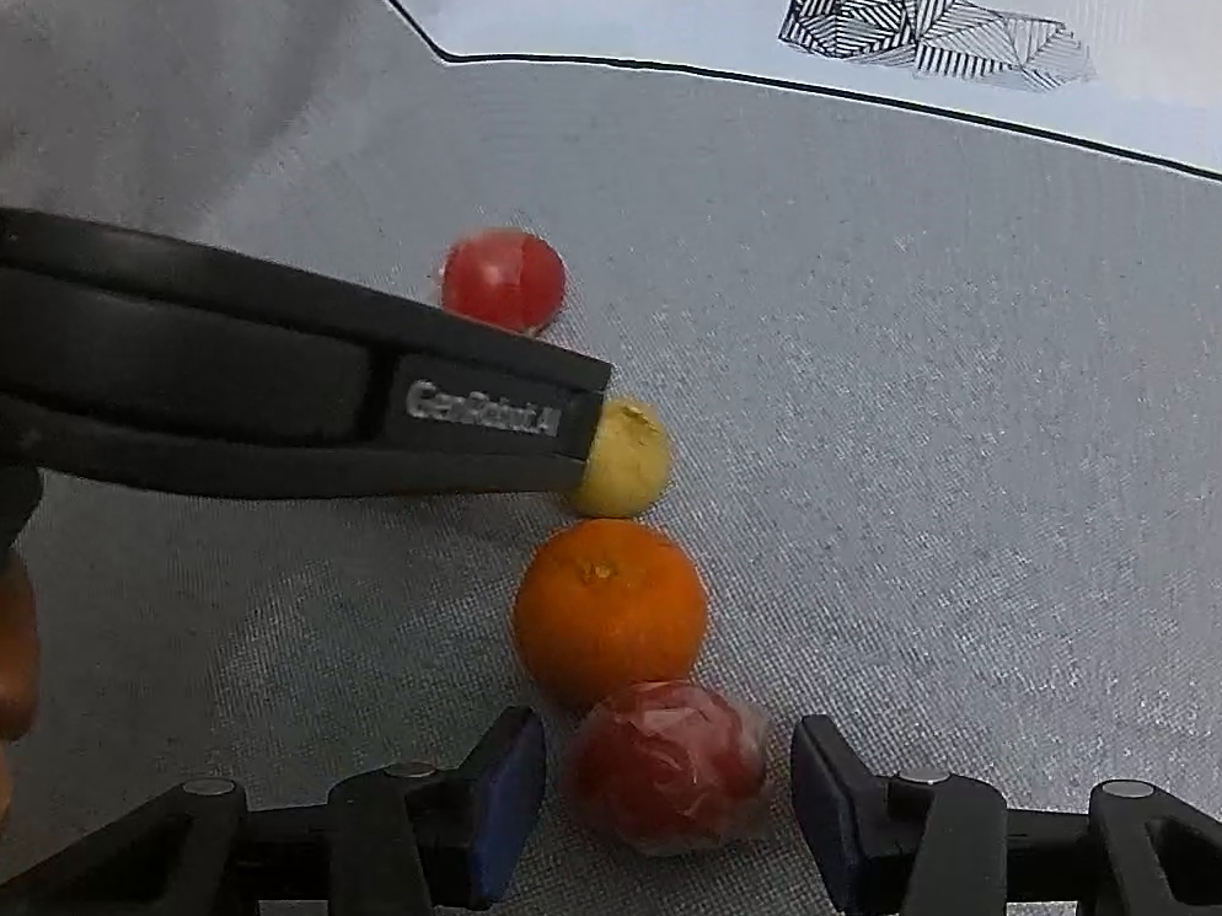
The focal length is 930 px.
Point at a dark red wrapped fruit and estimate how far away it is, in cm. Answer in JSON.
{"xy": [669, 767], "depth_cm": 14.4}
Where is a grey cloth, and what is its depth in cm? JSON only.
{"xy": [1048, 494], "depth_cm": 19.8}
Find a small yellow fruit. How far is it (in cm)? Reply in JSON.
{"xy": [623, 458], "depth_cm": 19.1}
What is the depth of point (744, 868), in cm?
15.8
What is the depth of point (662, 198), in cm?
27.0
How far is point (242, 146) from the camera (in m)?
0.29
